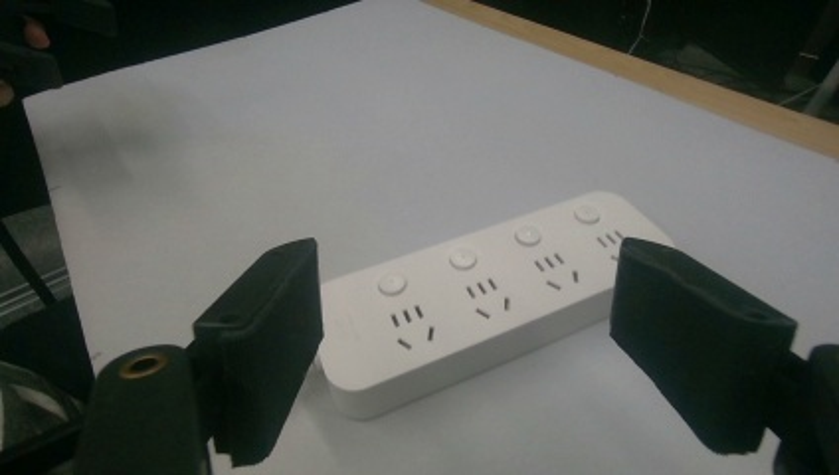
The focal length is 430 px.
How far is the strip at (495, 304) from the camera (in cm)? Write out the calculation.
Real span ≈ 7.1 cm
Edge pixels: (472, 234), (513, 356)
Apparent span = √((513 − 472)² + (356 − 234)²) = 129 px
Distance from the camera = focal length × real span ÷ apparent span = 430 × 7.1 ÷ 129 = 23.7 cm
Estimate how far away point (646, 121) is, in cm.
38.8
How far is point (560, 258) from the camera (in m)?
0.237
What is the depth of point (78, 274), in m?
0.284
